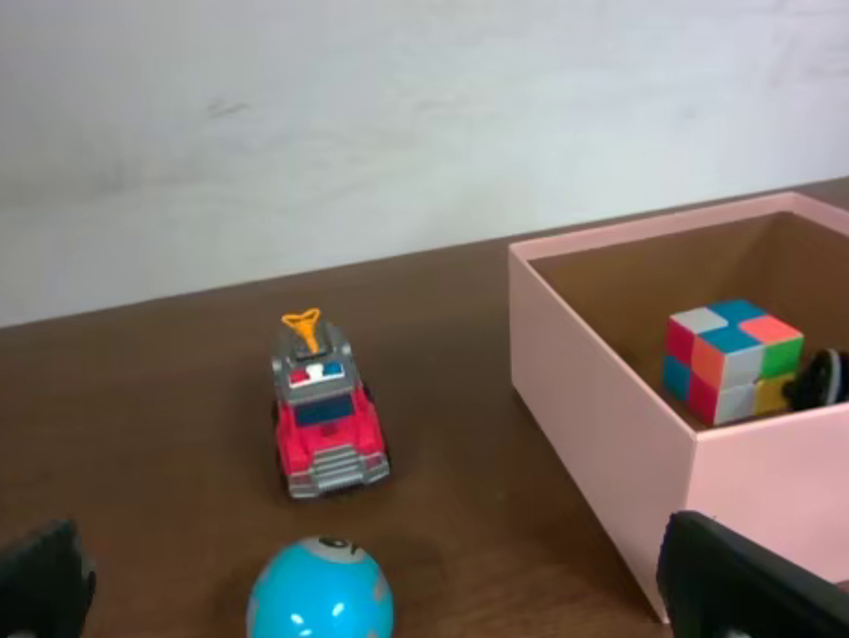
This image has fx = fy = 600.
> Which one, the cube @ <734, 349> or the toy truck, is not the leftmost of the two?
the cube
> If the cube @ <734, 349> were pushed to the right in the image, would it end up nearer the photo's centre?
no
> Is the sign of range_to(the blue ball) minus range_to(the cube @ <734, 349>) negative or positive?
negative
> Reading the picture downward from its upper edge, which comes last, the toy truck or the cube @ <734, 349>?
the toy truck
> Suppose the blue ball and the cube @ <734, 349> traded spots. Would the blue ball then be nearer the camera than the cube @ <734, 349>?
no
